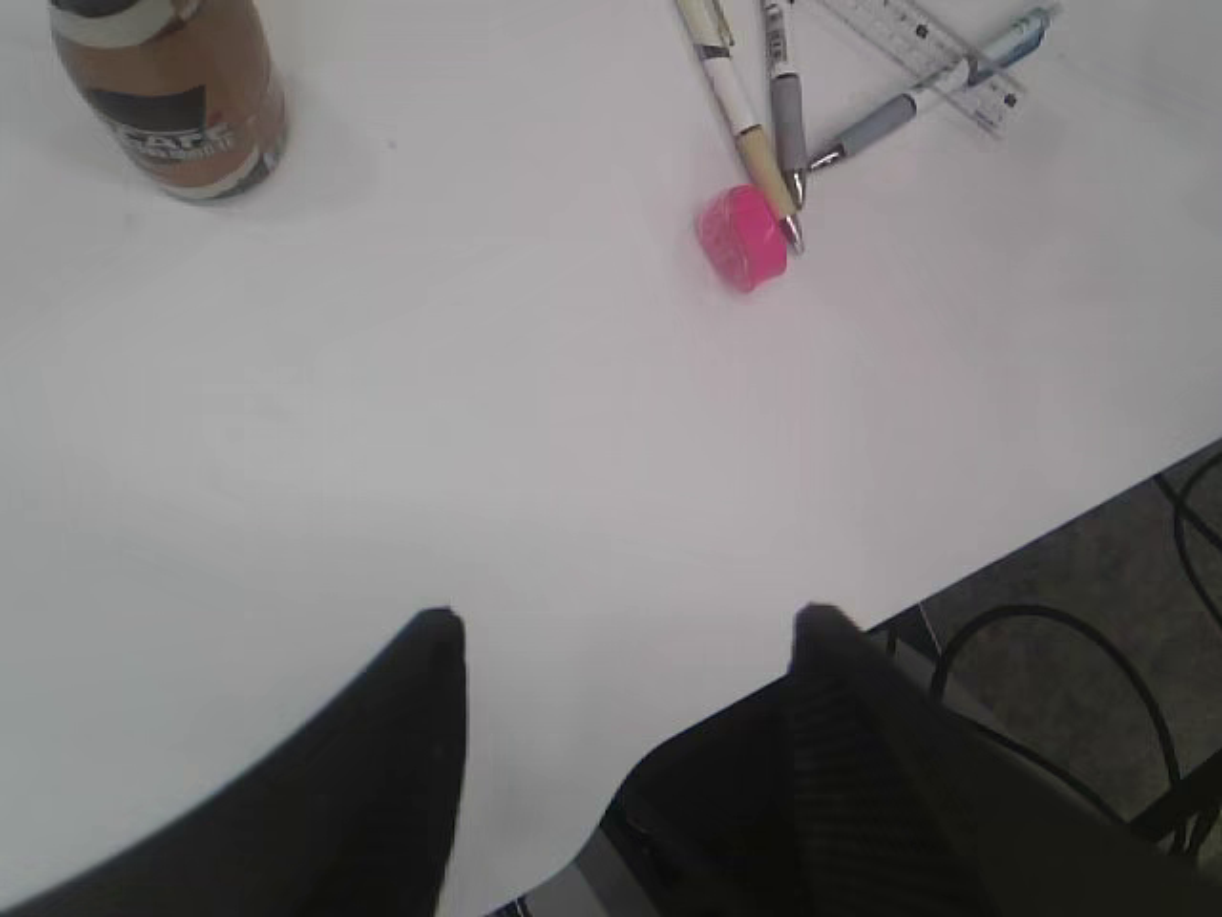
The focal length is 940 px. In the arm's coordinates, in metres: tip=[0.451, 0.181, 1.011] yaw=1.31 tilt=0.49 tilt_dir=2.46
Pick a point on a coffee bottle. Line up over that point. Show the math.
Coffee bottle: at (176, 75)
Going straight down, the gripper lands at: (487, 557)
Error right in the image ≈ -0.094 m
Error up in the image ≈ 0.138 m
Image right, in the arm's axes = (cos(yaw), sin(yaw)) = (cos(1.31), sin(1.31)) = (0.258, 0.966)
Image up, in the arm's axes = (-sin(yaw), cos(yaw)) = (-0.966, 0.258)
Move = error right × image right + error up × image up = -0.094 × (0.258, 0.966) + 0.138 × (-0.966, 0.258) = (-0.158, -0.055) m
Target = tip + move = (0.451, 0.181) + (-0.158, -0.055) = (0.293, 0.126) m
Distance to move = √((-0.158)² + (-0.055)²) = 0.167 m
Lined up before moving (within 0.02 m)? 0.167 ≥ 0.02, so no
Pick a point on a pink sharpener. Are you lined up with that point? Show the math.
Pink sharpener: at (736, 228)
Going straight down, the gripper lands at: (487, 557)
Error right in the image ≈ 0.091 m
Error up in the image ≈ 0.126 m
Image right, in the arm's axes = (cos(yaw), sin(yaw)) = (cos(1.31), sin(1.31)) = (0.258, 0.966)
Image up, in the arm's axes = (-sin(yaw), cos(yaw)) = (-0.966, 0.258)
Move = error right × image right + error up × image up = 0.091 × (0.258, 0.966) + 0.126 × (-0.966, 0.258) = (-0.098, 0.120) m
Target = tip + move = (0.451, 0.181) + (-0.098, 0.120) = (0.353, 0.301) m
Distance to move = √((-0.098)² + 0.120²) = 0.155 m
Lined up (within 0.02 m)? 0.155 ≥ 0.02, so no
